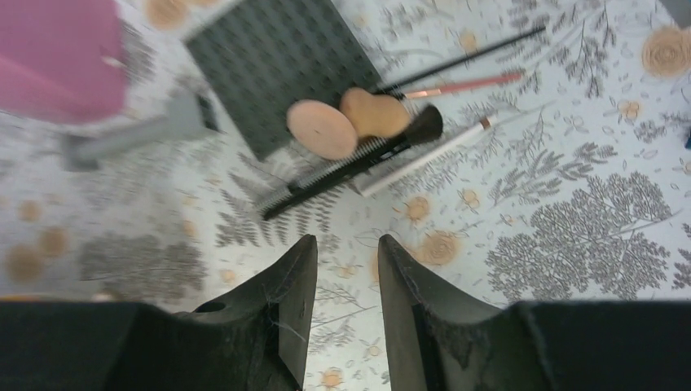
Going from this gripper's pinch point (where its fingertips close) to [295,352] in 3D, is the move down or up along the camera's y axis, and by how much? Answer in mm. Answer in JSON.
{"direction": "down", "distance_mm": 25}

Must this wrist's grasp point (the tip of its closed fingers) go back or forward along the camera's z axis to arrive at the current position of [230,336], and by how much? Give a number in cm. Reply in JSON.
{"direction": "back", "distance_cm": 10.1}

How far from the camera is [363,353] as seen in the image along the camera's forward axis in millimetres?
316

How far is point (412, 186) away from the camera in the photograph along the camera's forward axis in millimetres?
304

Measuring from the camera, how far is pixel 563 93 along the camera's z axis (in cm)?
28.8

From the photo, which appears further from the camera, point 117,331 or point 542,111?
point 542,111

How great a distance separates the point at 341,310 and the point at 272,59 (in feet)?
0.75

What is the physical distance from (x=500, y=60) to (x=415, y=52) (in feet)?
0.23

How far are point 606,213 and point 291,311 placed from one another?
302mm

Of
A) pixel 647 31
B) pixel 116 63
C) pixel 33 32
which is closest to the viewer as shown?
pixel 33 32

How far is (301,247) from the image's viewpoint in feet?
0.42

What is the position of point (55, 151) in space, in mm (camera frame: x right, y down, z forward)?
(-284, -46, 337)

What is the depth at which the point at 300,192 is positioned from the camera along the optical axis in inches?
12.21

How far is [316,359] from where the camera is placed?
0.32 m

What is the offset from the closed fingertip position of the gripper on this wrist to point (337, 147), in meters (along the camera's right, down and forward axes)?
(-0.008, -0.059, 0.132)

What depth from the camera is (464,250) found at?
0.992ft

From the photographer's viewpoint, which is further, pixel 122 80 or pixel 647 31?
pixel 122 80

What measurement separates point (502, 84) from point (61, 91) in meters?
0.36

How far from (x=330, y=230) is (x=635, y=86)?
277 millimetres

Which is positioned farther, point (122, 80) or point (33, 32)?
point (122, 80)

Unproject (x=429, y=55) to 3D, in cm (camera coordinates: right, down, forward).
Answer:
(6.8, -12.2, 29.7)

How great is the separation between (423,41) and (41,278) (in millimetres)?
426

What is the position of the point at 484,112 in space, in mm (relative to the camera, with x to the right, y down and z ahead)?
(114, -73, 295)

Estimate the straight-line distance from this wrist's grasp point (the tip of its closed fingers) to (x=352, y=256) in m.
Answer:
0.17

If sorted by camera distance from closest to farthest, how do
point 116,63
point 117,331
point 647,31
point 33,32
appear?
1. point 117,331
2. point 33,32
3. point 647,31
4. point 116,63

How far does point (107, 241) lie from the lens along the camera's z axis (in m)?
0.34

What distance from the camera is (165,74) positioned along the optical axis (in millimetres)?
322
